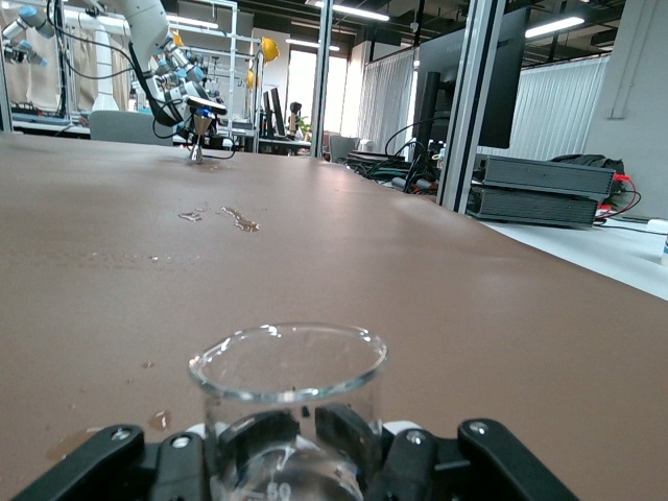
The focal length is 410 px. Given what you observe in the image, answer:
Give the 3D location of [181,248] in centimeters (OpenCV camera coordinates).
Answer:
(-14.8, -0.3, 38.4)

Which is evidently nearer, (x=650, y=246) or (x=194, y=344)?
(x=194, y=344)

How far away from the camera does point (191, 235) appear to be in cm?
43.0

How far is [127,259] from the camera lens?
1.120 feet

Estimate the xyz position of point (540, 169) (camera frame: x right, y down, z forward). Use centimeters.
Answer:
(38.7, -15.7, 76.3)

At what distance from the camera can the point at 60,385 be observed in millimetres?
181

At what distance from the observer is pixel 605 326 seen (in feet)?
1.025

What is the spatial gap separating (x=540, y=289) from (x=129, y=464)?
0.369 metres

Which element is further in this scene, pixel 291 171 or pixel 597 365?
pixel 291 171

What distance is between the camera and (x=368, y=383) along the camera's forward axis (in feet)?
0.435

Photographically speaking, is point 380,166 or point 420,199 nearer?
point 420,199

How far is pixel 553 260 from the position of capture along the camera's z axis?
1.604 feet

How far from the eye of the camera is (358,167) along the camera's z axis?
1.443m

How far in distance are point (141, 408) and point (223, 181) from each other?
0.711 metres

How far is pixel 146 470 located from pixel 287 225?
0.425m

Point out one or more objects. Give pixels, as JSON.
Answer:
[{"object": "small clear glass beaker", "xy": [287, 401]}]

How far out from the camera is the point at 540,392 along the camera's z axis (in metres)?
0.216

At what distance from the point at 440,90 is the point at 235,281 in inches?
43.27
